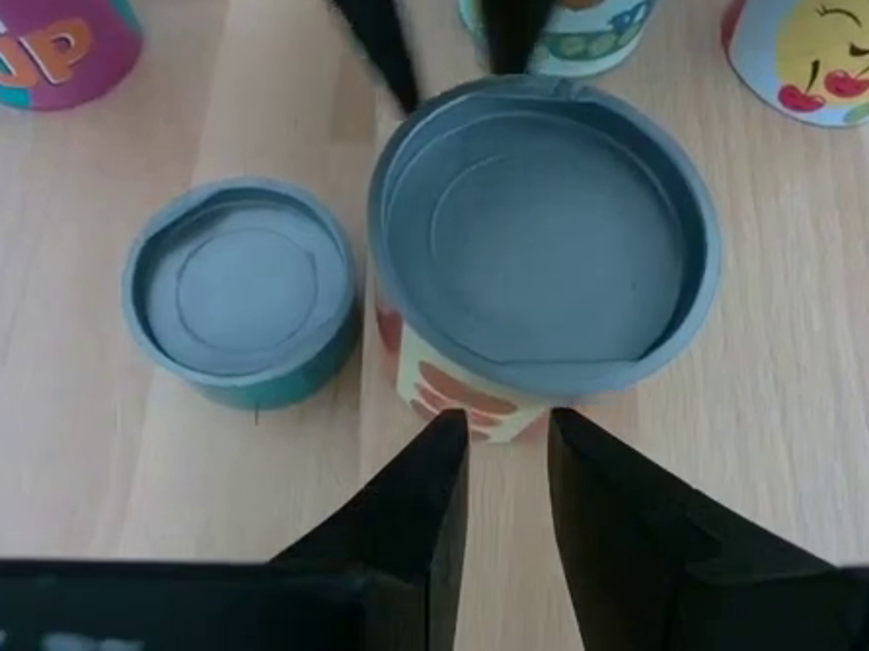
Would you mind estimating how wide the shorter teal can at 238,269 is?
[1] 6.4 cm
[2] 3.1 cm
1
